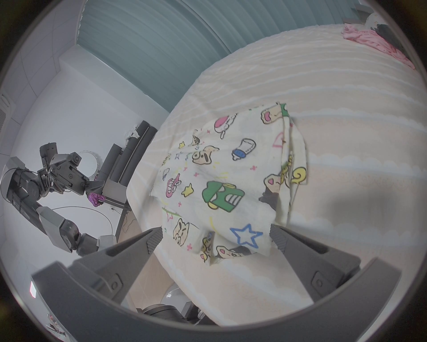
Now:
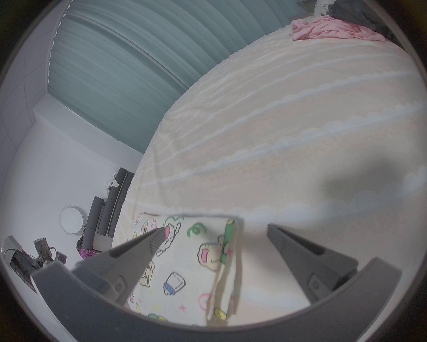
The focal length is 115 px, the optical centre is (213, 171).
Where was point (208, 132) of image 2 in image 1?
[272, 77]
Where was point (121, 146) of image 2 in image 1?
[148, 100]
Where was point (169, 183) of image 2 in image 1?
[228, 108]
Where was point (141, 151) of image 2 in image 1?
[168, 108]
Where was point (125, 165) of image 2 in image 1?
[149, 119]
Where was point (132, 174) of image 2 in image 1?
[154, 127]
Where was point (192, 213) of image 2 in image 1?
hidden
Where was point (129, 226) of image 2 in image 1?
[162, 155]
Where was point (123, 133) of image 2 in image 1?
[152, 87]
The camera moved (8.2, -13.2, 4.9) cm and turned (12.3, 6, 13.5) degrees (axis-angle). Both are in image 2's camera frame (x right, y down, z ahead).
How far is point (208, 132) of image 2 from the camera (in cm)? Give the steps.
In image 1: (272, 77)
Lens distortion: too large to triangulate
Depth by eye ≈ 24.2 cm
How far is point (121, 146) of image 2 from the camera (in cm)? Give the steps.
In image 1: (148, 100)
Lens distortion: too large to triangulate
Depth by eye ≈ 184.6 cm
